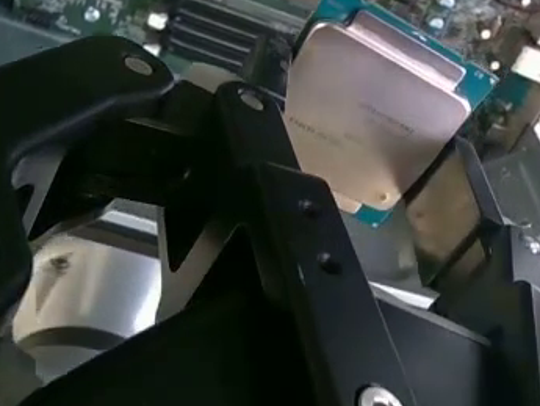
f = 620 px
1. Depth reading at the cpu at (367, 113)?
Approximately 13.8 centimeters.
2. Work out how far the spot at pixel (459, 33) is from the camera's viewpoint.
Approximately 34.9 centimeters.
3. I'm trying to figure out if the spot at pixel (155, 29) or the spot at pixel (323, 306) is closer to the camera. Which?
The spot at pixel (323, 306).
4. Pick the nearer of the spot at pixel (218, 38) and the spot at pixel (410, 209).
The spot at pixel (410, 209).
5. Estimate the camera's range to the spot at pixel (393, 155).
Approximately 14.6 centimeters.
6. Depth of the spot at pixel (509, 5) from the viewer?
Approximately 33.4 centimeters.
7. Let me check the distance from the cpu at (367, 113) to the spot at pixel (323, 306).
Approximately 7.5 centimeters.
